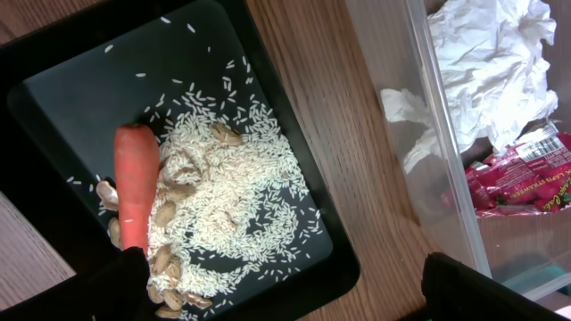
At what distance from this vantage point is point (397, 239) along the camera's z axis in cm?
30.0

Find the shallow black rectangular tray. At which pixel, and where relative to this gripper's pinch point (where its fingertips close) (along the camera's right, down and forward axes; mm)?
(89, 80), offset (-139, -91, 109)

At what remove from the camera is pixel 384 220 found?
290 mm

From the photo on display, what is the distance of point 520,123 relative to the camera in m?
0.263

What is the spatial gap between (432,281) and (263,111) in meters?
0.176

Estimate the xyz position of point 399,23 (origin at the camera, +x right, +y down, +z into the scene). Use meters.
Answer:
(0.070, -0.086, 0.180)

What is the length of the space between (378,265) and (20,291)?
0.325 metres

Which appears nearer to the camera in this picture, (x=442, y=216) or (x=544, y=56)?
(x=442, y=216)

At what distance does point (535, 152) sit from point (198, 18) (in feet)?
1.042

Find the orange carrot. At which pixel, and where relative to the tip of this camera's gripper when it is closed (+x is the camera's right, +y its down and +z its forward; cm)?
(136, 183), offset (-10.6, -1.8, 11.0)

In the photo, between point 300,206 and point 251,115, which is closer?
point 251,115

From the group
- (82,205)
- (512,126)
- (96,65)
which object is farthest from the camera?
(512,126)

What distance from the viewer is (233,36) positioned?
0.704 ft

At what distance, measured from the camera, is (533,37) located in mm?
244

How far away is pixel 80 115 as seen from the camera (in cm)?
20.9

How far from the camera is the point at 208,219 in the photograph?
0.248 meters

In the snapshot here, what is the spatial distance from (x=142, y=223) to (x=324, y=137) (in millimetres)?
161

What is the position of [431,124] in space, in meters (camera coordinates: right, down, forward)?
(0.086, -0.022, 0.172)

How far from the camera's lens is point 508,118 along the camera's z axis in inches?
10.19
